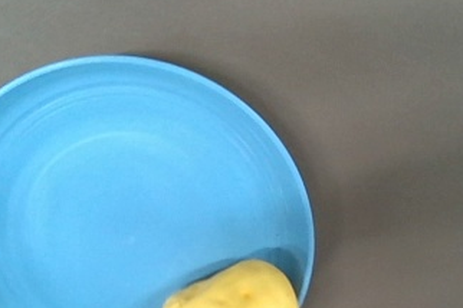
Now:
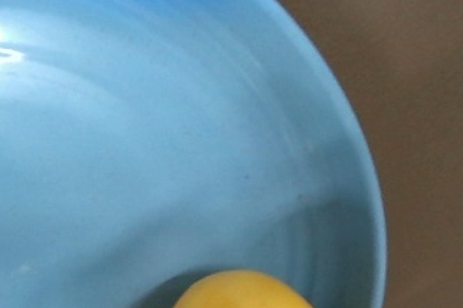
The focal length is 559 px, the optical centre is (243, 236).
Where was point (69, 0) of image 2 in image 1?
[198, 123]
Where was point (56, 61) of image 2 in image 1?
[182, 146]
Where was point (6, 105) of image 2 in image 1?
[152, 159]
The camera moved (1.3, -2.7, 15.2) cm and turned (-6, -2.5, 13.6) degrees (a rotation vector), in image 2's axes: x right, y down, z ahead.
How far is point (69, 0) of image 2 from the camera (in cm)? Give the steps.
In image 1: (198, 123)
Lens distortion: small
Without the rotation = (198, 123) rotated by (6, 2.5, -13.6) degrees = (189, 73)
Disparity in x = 189 - 69 = 120 px
Pixels from centre = 189 - 243 = -54 px
Depth = (focal length * move right - pixels from centre * move ahead) / disparity = (559 * 1.3 - (-54) * 15.2) / 120 = (726.7 - (-820.8)) / 120 = 1547.5 / 120 = 12.9 cm
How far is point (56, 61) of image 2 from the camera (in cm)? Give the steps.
In image 1: (182, 146)
Lens distortion: small
Without the rotation = (182, 146) rotated by (6, 2.5, -13.6) degrees = (179, 100)
Disparity in x = 179 - 56 = 123 px
Pixels from centre = 179 - 243 = -64 px
Depth = (focal length * move right - pixels from centre * move ahead) / disparity = (559 * 1.3 - (-64) * 15.2) / 123 = (726.7 - (-972.8)) / 123 = 1699.5 / 123 = 13.8 cm
